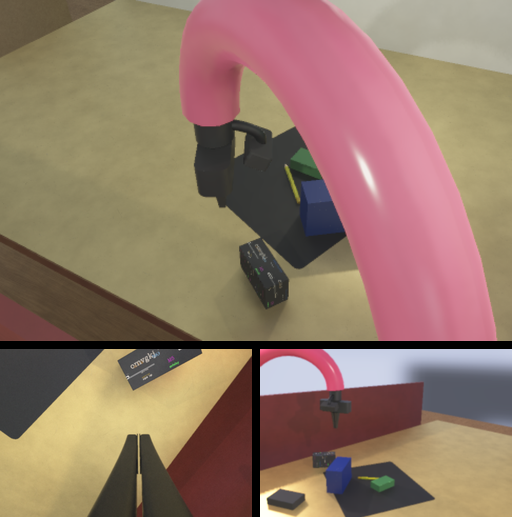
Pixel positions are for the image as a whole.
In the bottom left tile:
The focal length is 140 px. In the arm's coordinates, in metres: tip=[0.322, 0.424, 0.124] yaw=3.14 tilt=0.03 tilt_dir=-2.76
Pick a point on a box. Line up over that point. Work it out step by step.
Box: at (160, 356)
Where the gripper would land: (135, 396)
Gap right in the picture ≈ 0.029 m
Gap up in the picture ≈ 0.056 m
Picture right, in the arm's axes = (cos(yaw), sin(yaw)) = (cos(3.14), sin(3.14)) = (-1.000, 0.002)
Picture up, in the arm's axes = (-sin(yaw), cos(yaw)) = (-0.002, -1.000)
Move = gap right × picture right + gap up × picture up = 0.029 × (-1.000, 0.002) + 0.056 × (-0.002, -1.000) = (-0.029, -0.056) m
Goal = tip + move = (0.322, 0.424) + (-0.029, -0.056) = (0.293, 0.368) m
Length of the move = √((-0.029)² + (-0.056)²) = 0.063 m
Lined up before moving (within 0.02 m)? 0.063 ≥ 0.02, so no
